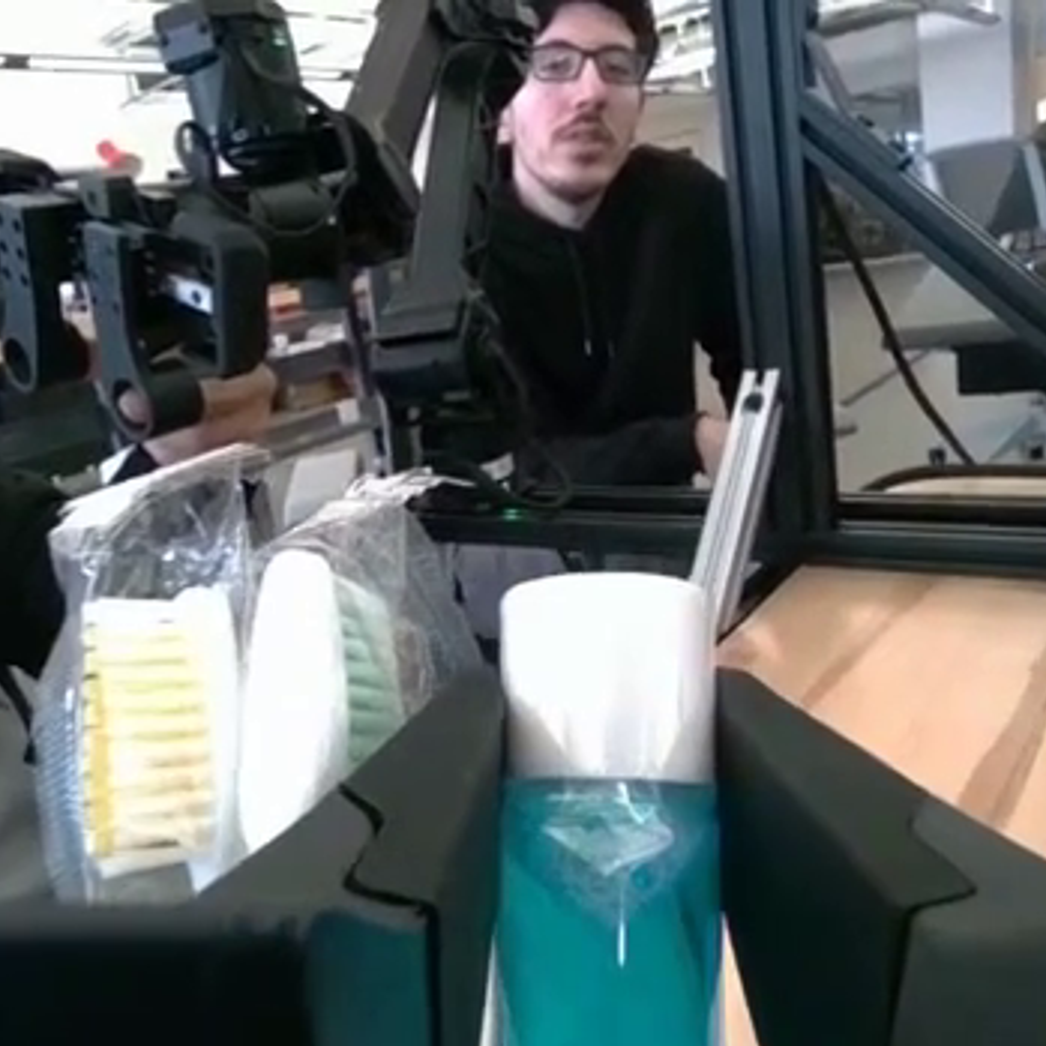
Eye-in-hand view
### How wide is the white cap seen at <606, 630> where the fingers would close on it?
Around 2.0 centimetres, I'd say.

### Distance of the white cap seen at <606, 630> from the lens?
The depth is 9.4 centimetres.

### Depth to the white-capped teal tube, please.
Depth: 8.6 centimetres.

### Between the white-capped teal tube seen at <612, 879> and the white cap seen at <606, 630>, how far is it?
Somewhere around 2.3 centimetres.

